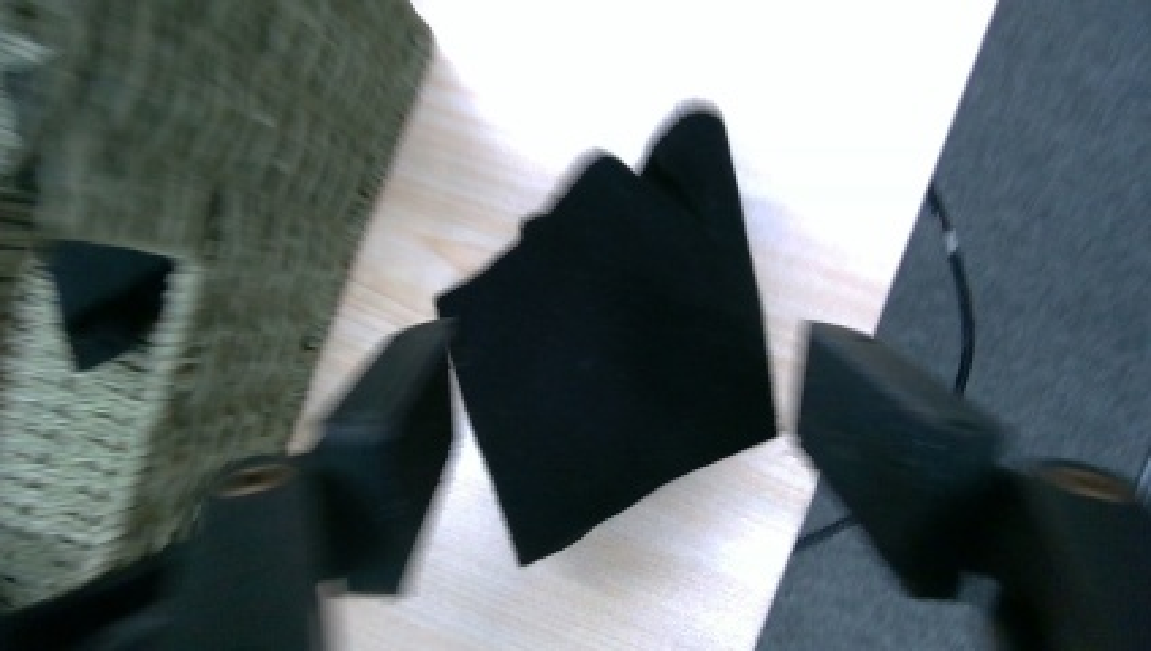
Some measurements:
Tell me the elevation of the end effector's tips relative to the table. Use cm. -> About 7.8 cm.
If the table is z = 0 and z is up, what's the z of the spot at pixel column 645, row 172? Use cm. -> About 0.0 cm.
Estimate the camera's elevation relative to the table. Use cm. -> About 19.0 cm.
